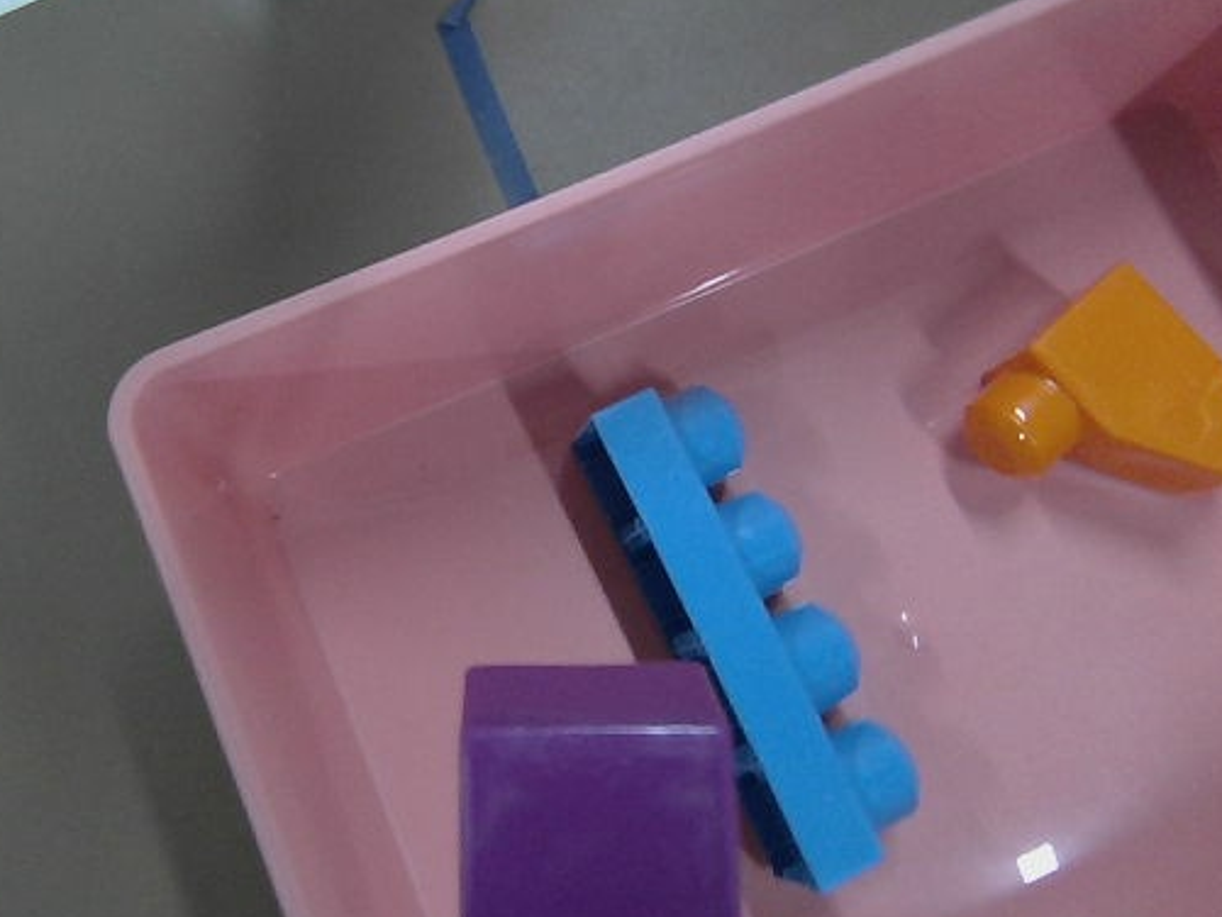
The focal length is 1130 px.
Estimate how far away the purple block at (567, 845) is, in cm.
11.6
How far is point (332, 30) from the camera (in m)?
0.351
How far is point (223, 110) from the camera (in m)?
0.346
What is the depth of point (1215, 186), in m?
0.347
